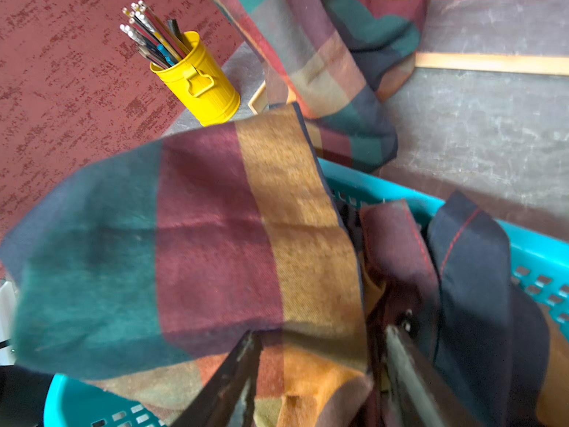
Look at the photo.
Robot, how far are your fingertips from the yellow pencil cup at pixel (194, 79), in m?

Roughly 0.424 m

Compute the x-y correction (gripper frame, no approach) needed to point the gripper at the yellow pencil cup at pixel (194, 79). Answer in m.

Left by 0.203 m and up by 0.076 m

